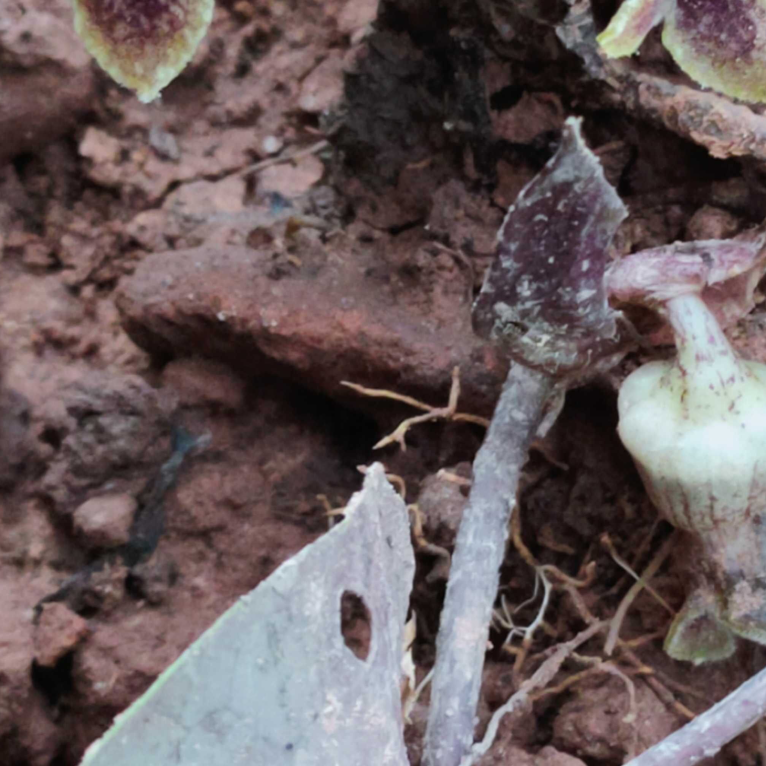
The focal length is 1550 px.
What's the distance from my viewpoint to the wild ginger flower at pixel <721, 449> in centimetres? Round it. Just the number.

9

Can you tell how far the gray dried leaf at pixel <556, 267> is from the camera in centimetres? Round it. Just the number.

9

